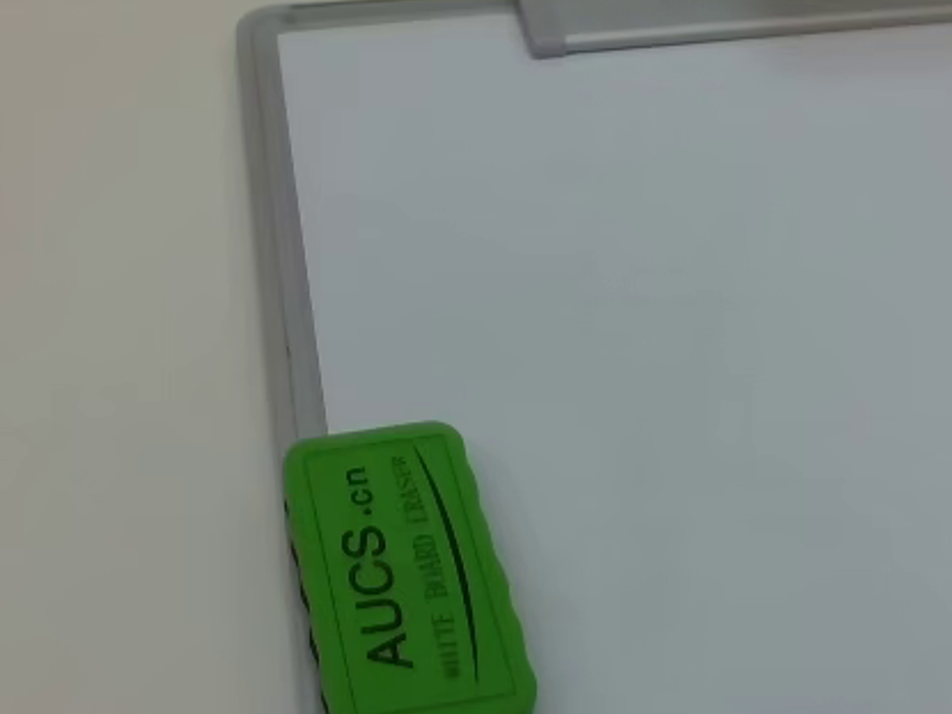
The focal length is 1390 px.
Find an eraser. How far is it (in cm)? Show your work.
Location: (404, 595)
Edges: (305, 615), (506, 575)
Apparent size = √((506 − 305)² + (615 − 575)²) = 205 px
True size ≈ 6.0 cm
Distance = focal length × true size / apparent size = 1390 × 6.0 / 205 = 40.7 cm
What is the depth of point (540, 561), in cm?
44.3
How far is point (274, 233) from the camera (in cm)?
52.9
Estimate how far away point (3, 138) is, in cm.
55.7
